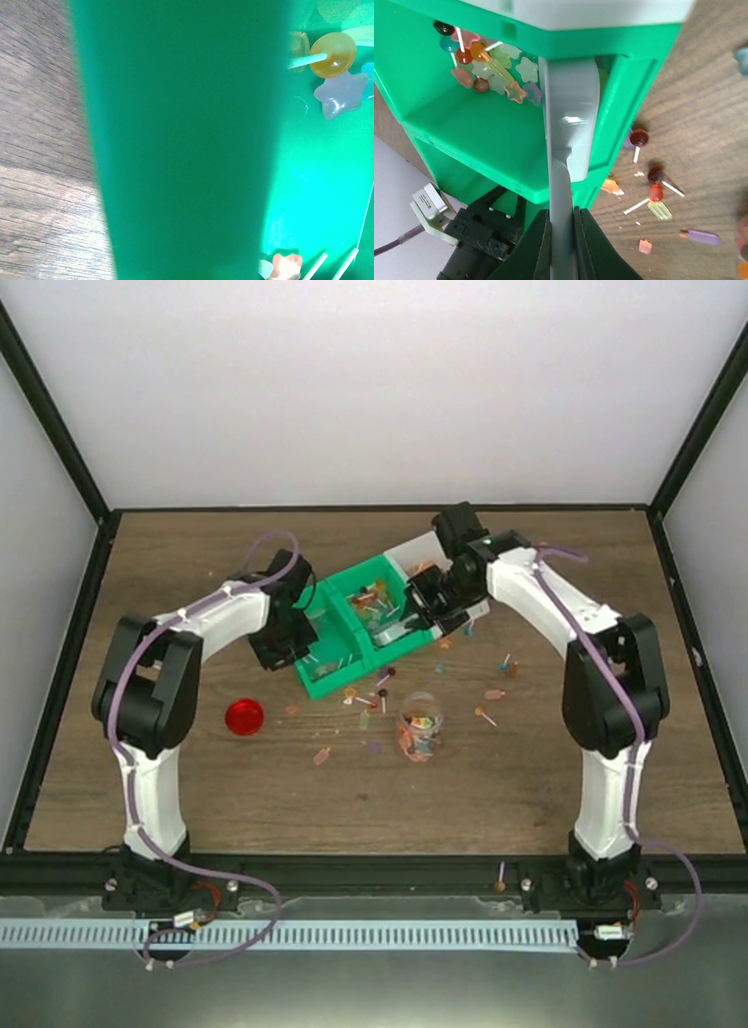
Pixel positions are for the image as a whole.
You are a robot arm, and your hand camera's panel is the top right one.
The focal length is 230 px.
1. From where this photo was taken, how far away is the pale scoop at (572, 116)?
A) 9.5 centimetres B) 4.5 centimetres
A)
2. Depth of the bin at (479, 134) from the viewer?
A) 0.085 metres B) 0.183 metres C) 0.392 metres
B)
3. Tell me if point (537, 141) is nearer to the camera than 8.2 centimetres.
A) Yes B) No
B)
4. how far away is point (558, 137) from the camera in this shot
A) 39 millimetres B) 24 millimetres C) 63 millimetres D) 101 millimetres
D)
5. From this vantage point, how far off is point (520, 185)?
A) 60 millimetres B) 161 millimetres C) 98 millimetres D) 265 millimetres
B)
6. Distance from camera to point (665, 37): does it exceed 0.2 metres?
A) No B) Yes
A)
